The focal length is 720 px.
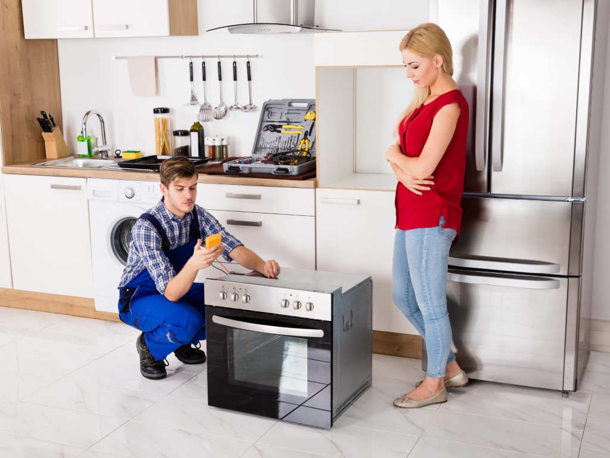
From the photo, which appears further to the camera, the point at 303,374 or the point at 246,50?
the point at 246,50

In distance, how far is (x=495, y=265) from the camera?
2.89 m

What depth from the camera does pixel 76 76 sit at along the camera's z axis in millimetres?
4309

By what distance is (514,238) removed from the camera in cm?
287

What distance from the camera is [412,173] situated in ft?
8.58

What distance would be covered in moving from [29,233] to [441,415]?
2.45 m

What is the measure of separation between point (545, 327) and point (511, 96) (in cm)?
91

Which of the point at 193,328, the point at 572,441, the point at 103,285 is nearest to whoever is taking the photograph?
the point at 572,441

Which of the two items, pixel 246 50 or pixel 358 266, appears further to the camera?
pixel 246 50

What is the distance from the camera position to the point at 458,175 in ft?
8.80

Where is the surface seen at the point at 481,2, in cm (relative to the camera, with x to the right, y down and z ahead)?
(65, -84, 268)

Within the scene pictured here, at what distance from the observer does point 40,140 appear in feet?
14.0

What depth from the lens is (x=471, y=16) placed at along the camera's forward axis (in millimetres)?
2749

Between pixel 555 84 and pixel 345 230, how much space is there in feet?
3.55

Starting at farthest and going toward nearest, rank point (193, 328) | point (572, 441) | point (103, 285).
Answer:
point (103, 285)
point (193, 328)
point (572, 441)

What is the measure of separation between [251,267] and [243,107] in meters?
1.25

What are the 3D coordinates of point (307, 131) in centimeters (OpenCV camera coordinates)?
(1, -50, 371)

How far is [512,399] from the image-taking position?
2.90m

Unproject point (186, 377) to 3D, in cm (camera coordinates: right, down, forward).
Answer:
(-52, 65, 316)

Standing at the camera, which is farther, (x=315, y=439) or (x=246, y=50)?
(x=246, y=50)

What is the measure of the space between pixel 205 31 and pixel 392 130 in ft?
3.89

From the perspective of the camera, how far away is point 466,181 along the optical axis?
2882 mm

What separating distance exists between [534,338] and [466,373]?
0.32m
